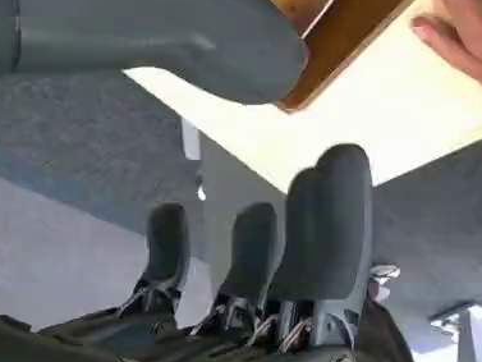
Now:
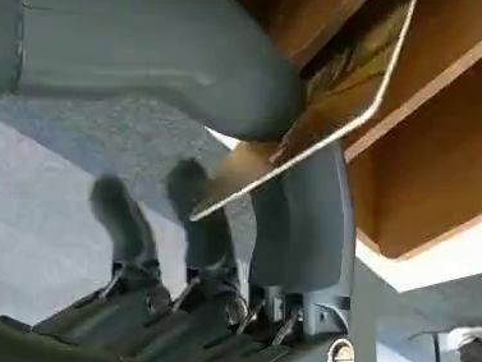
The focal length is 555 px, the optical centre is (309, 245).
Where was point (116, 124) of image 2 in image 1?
[11, 116]
